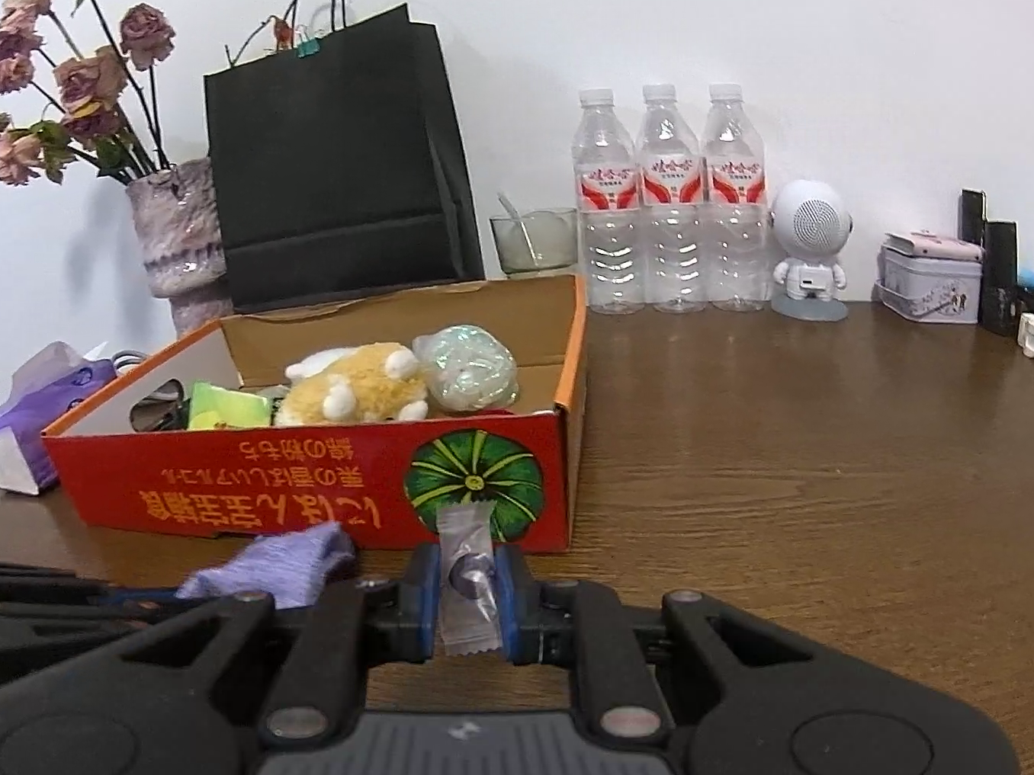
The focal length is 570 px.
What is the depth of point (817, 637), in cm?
16.9
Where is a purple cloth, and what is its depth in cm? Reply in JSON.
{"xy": [318, 548], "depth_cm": 23.0}
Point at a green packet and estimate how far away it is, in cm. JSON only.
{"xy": [216, 407], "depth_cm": 30.0}
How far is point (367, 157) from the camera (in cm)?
47.3
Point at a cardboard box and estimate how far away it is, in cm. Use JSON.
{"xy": [271, 479], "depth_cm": 25.4}
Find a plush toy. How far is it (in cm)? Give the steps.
Position in the image: (373, 383)
Opposite edges: (292, 386), (422, 380)
Apparent size = sqrt((422 - 292)**2 + (386 - 380)**2) = 130 px
True size ~ 8.0 cm
Depth = focal length * true size / apparent size = 570 * 8.0 / 130 = 35.1 cm
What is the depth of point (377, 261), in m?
0.51
